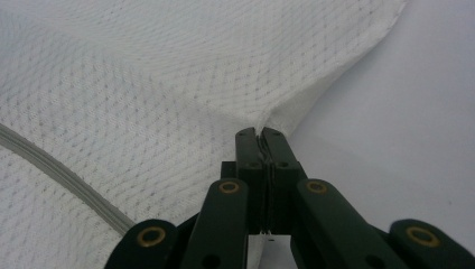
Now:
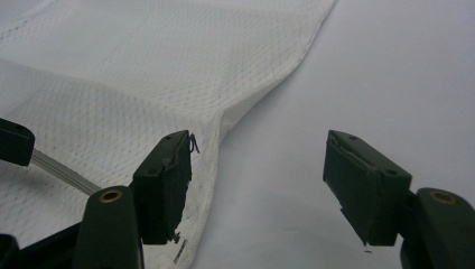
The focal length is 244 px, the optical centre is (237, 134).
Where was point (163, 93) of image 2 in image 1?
[188, 68]
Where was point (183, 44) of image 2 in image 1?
out of view
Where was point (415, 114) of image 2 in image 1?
out of view
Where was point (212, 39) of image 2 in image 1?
out of view
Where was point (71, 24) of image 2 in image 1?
out of view
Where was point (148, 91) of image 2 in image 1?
[167, 62]
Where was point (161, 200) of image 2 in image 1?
on the gripper
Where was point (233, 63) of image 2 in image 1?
[287, 29]
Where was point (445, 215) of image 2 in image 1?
on the gripper
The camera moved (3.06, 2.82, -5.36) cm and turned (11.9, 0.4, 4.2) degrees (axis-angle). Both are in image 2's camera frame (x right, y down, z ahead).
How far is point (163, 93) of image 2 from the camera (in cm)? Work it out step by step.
Same point in image 1: (188, 68)
Lens distortion: small
With the camera's turn undone = (188, 68) rotated by (-11.9, -0.4, -4.2) degrees = (185, 124)
Shift in y = 124 − 93 = 31 px
Pixels from centre = 124 − 134 = -10 px
Depth = (focal length × move down − pixels from centre × move ahead) / shift = (244 × 2.82 − (-10) × (-5.36)) / 31 = (688.08 − 53.6) / 31 = 634.48 / 31 = 20.5 cm
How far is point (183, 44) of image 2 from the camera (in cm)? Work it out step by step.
Same point in image 1: out of view, so can't triangulate
Depth ≈ 24.5 cm
